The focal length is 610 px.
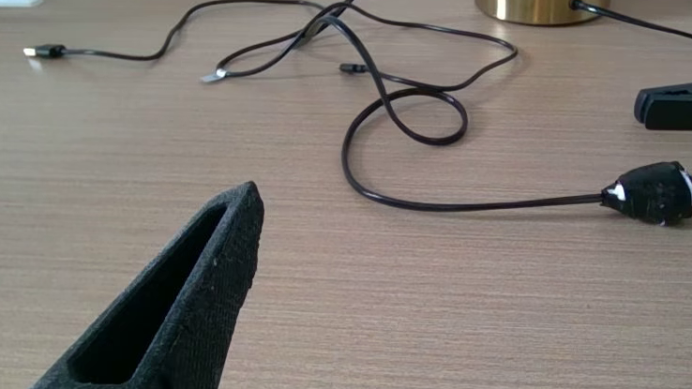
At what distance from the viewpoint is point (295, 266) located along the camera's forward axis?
0.28 metres

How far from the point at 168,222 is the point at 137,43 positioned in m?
0.24

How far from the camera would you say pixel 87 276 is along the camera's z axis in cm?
29.7

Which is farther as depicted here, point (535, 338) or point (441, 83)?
point (441, 83)

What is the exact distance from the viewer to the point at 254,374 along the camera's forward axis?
23.8 cm

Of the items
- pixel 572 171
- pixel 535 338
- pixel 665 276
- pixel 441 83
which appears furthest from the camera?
pixel 441 83

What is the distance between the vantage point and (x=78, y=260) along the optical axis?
1.007ft

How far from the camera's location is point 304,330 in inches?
9.96

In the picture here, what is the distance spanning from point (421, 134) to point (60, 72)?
0.28 metres

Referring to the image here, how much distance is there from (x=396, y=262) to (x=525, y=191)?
0.09 m

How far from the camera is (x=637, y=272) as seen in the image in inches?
10.15

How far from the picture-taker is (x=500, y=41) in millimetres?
462

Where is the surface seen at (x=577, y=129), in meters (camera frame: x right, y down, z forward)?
(0.141, -0.040, 0.356)

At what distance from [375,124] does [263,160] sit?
0.07 metres

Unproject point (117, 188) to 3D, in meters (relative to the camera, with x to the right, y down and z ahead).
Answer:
(-0.122, -0.002, 0.353)

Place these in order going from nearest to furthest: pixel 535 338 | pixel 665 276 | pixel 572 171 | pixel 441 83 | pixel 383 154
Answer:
pixel 535 338
pixel 665 276
pixel 572 171
pixel 383 154
pixel 441 83

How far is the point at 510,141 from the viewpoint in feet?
1.16

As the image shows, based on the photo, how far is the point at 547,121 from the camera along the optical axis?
0.37 m

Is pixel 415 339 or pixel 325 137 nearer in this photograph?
pixel 415 339

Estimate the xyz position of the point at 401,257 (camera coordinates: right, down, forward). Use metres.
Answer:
(0.026, 0.030, 0.282)

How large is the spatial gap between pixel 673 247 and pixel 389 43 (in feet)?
0.92

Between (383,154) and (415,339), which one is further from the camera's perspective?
(383,154)

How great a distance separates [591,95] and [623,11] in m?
0.16
